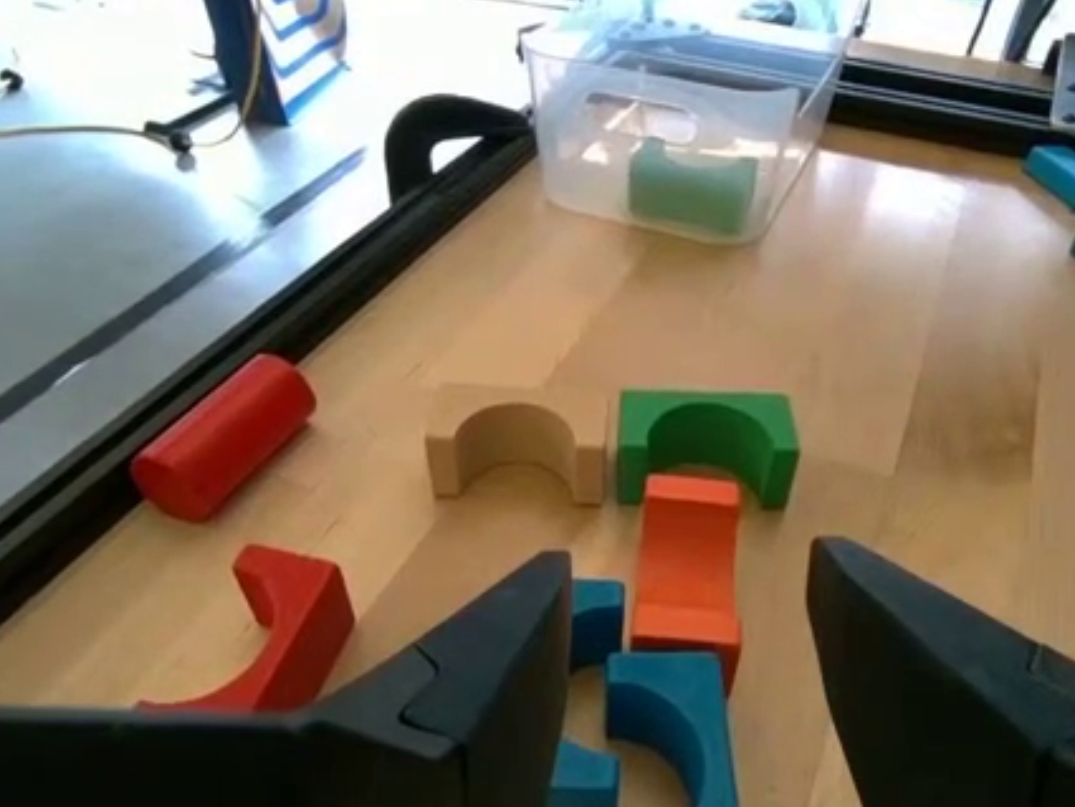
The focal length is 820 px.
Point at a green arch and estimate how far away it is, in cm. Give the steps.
Pixel: (706, 443)
Edges: (618, 445), (798, 452)
Size in the image = √((798 − 618)² + (452 − 445)²) = 180 px
Actual size ≈ 6.0 cm
Depth = focal length × actual size ÷ size in the image = 820 × 6.0 ÷ 180 = 27.3 cm
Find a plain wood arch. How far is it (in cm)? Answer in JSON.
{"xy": [517, 449], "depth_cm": 30.1}
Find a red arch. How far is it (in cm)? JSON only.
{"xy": [299, 605], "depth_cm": 22.5}
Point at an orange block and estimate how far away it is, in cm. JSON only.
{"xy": [686, 557], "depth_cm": 25.5}
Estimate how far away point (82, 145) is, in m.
2.46
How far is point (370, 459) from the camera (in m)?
0.31
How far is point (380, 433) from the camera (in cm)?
31.7
